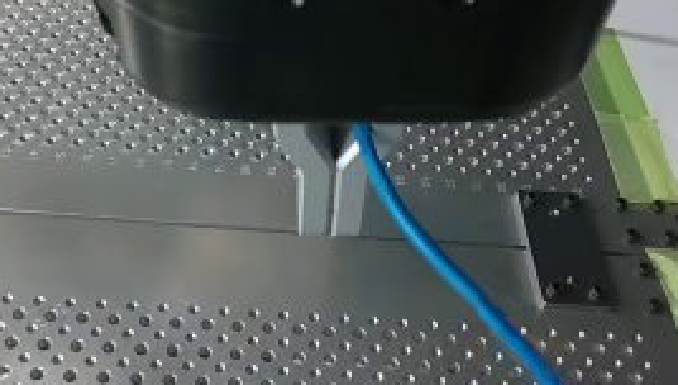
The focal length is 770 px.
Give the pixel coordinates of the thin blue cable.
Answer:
(456, 287)

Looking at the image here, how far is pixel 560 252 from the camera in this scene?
22.61 inches

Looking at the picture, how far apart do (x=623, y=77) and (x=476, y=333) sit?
0.323 meters

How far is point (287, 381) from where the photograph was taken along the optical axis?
0.479m

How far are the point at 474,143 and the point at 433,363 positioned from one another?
207 millimetres

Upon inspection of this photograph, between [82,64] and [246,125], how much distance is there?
15.0 centimetres

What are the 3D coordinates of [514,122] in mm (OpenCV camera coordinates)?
(147, -59, 659)

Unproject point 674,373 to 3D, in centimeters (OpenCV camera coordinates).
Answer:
(21.9, 11.8, 52.9)

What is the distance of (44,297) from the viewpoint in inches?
19.20

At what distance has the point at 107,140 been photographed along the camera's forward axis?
578 mm

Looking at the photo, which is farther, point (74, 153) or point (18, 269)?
point (74, 153)

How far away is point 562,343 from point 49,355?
33.3 centimetres

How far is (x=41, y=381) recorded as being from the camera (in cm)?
45.2

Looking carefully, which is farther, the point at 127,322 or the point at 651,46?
the point at 651,46

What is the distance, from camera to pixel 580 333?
0.538 metres

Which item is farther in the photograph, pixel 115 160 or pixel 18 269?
pixel 115 160

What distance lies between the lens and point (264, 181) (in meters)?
0.577

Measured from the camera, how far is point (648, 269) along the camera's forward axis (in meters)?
0.580
